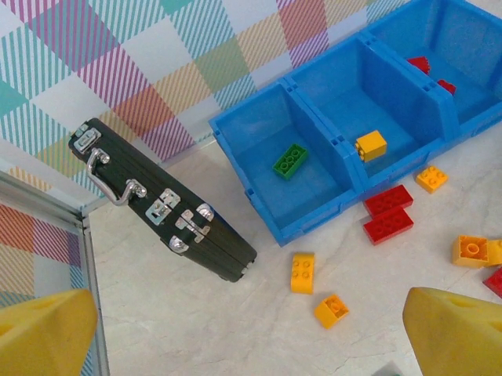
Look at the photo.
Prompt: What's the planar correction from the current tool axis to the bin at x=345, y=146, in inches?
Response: right by 5.6 inches, down by 2.6 inches

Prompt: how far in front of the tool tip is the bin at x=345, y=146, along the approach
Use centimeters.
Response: 35.3 centimeters

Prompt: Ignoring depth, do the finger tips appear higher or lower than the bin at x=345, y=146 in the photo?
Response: lower

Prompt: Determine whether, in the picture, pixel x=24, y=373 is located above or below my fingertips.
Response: below

